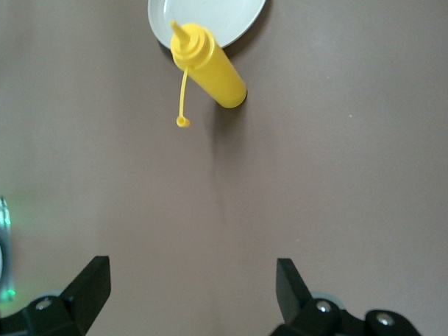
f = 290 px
depth of the plate at (224, 7)
Reply in plain English. Its depth is about 425 mm.
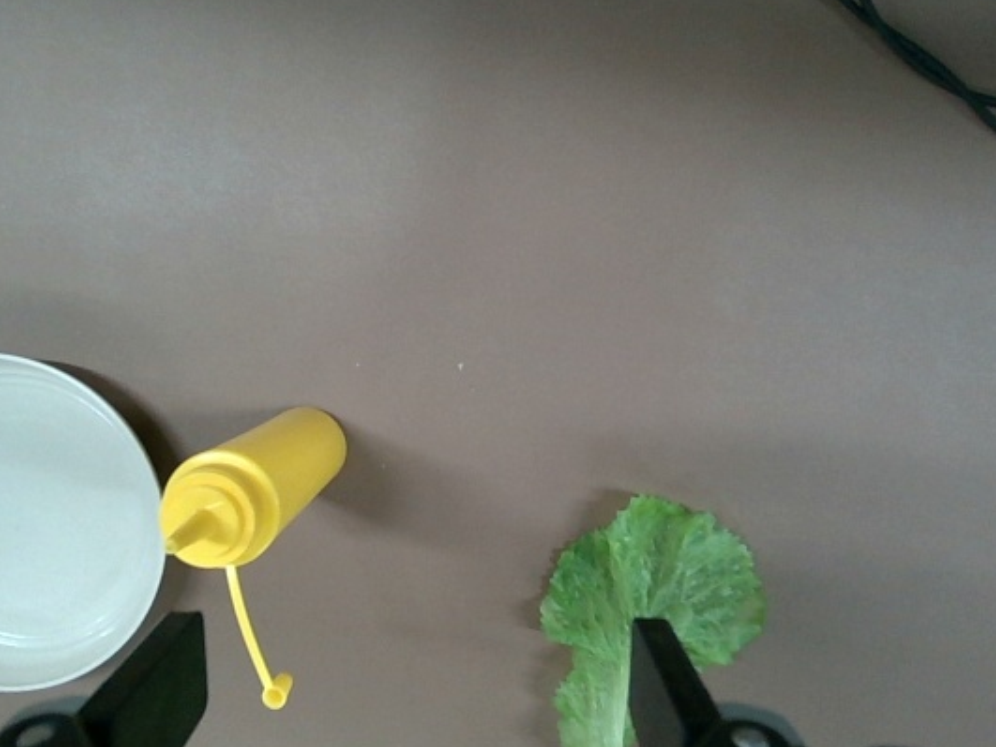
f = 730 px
depth of the plate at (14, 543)
Reply in plain English. Its depth is about 431 mm.
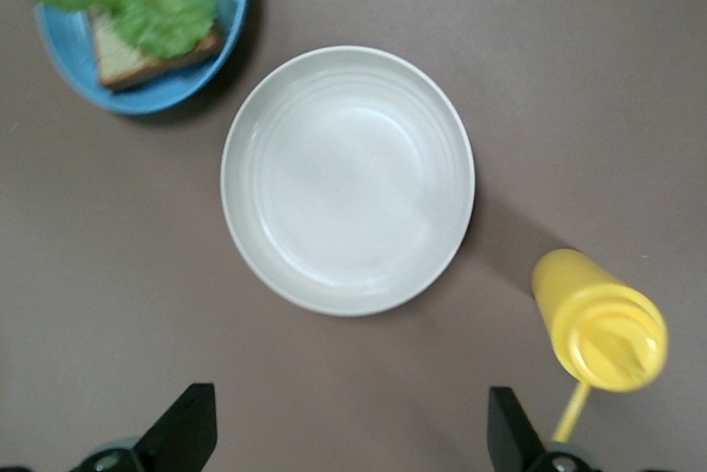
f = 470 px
depth of the blue plate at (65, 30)
Reply in plain English. Its depth is about 395 mm.
